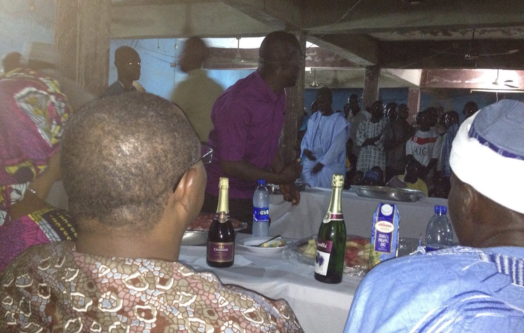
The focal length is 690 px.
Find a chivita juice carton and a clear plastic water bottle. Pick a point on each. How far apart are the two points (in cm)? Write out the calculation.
Chivita juice carton: pixel (384, 234), depth ~ 213.8 cm
Clear plastic water bottle: pixel (261, 210), depth ~ 256.6 cm
Offset across the image ~ 38.4 cm
Depth offset = 256.6 - 213.8 = 42.8 cm
Total distance = sqrt(offset across the image**2 + depth offset**2) = sqrt(38.4**2 + 42.8**2) = 57.5 cm
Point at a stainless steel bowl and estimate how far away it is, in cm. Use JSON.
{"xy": [390, 193], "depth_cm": 353.7}
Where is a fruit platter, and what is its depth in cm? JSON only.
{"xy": [351, 251], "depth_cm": 224.6}
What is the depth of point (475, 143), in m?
1.61
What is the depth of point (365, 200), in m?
3.56
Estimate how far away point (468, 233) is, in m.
1.68
